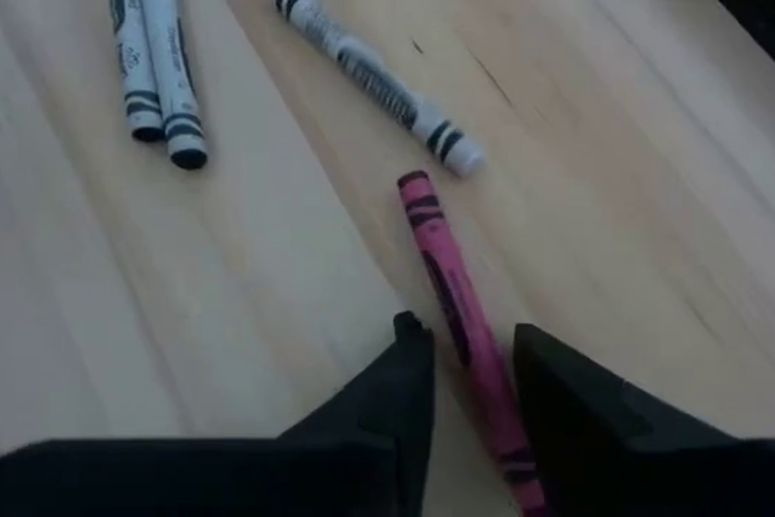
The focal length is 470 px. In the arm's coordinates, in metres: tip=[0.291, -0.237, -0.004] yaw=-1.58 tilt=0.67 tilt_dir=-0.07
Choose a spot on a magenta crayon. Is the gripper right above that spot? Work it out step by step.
Magenta crayon: at (475, 343)
Spot straight below the gripper: (480, 342)
Offset right in the picture ≈ -0.002 m
Offset up in the picture ≈ -0.002 m
Picture right, in the arm's axes = (cos(yaw), sin(yaw)) = (cos(-1.58), sin(-1.58)) = (-0.009, -1.000)
Picture up, in the arm's axes = (-sin(yaw), cos(yaw)) = (1.000, -0.009)
Move = offset right × picture right + offset up × picture up = -0.002 × (-0.009, -1.000) + (-0.002) × (1.000, -0.009) = (-0.002, 0.002) m
New position = tip + move = (0.291, -0.237) + (-0.002, 0.002) = (0.289, -0.235) m
Length of the move = √((-0.002)² + 0.002²) = 0.003 m
Lined up (within 0.02 m)? 0.003 < 0.02, so yes
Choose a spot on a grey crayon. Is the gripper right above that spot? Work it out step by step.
Grey crayon: at (134, 56)
Spot straight below the gripper: (480, 342)
Offset right in the picture ≈ -0.088 m
Offset up in the picture ≈ 0.067 m
Picture right, in the arm's axes = (cos(yaw), sin(yaw)) = (cos(-1.58), sin(-1.58)) = (-0.009, -1.000)
Picture up, in the arm's axes = (-sin(yaw), cos(yaw)) = (1.000, -0.009)
Move = offset right × picture right + offset up × picture up = -0.088 × (-0.009, -1.000) + 0.067 × (1.000, -0.009) = (0.068, 0.087) m
New position = tip + move = (0.291, -0.237) + (0.068, 0.087) = (0.359, -0.150) m
Length of the move = √(0.068² + 0.087²) = 0.110 m
Lined up (within 0.02 m)? 0.110 ≥ 0.02, so no
